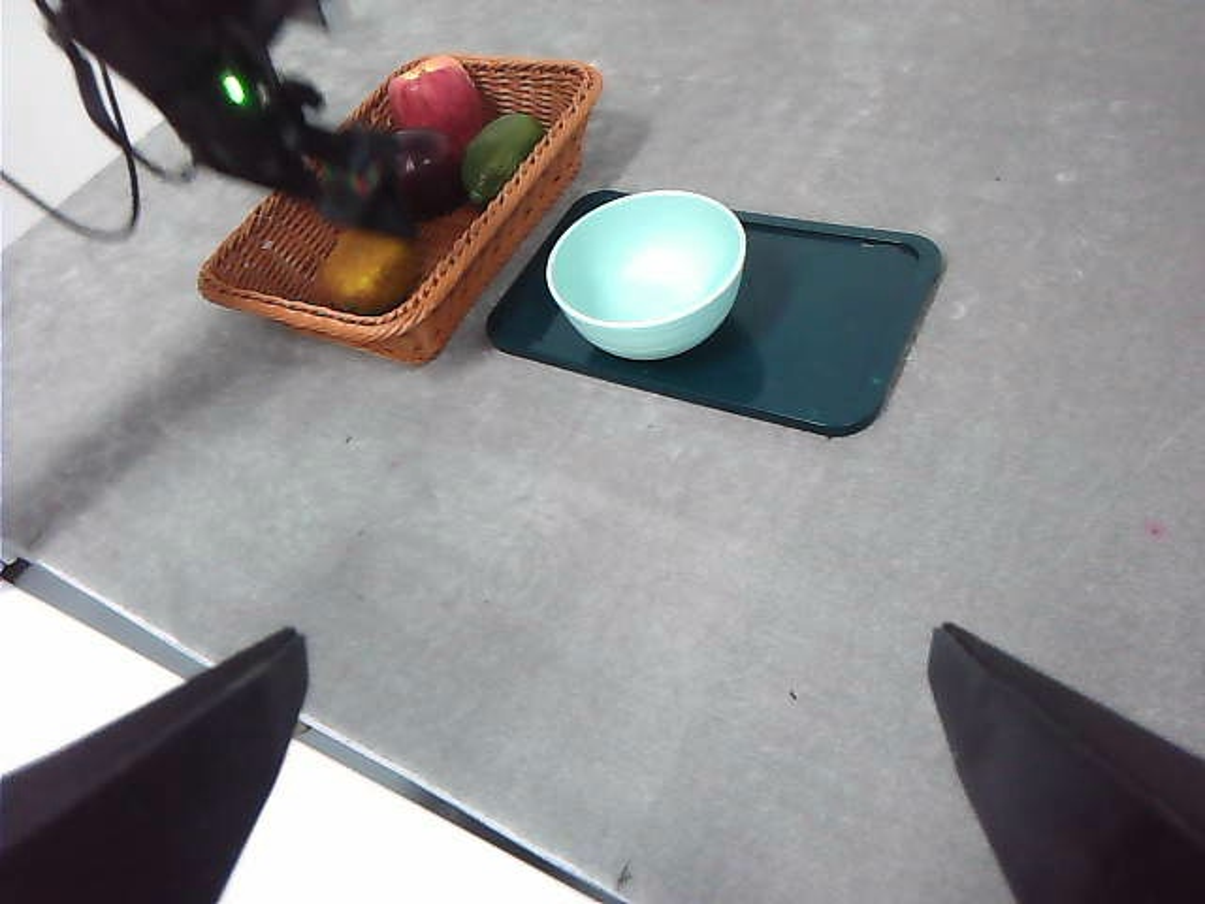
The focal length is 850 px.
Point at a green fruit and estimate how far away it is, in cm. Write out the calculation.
Pixel: (509, 140)
Edge pixels: (466, 189), (527, 115)
Apparent size = sqrt((527 - 466)**2 + (189 - 115)**2) = 96 px
Actual size ~ 7.1 cm
Depth = focal length * actual size / apparent size = 850 * 7.1 / 96 = 62.9 cm
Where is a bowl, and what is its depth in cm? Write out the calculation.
Pixel: (646, 272)
Edge pixels: (546, 274), (740, 274)
Apparent size = 740 - 546 = 194 px
Actual size ~ 11.6 cm
Depth = focal length * actual size / apparent size = 850 * 11.6 / 194 = 50.8 cm
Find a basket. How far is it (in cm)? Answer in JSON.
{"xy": [260, 272], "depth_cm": 61.7}
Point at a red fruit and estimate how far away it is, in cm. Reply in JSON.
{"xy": [433, 95], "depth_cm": 64.8}
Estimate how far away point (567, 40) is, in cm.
80.2
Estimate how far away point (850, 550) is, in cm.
43.0
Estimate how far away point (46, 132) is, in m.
0.802
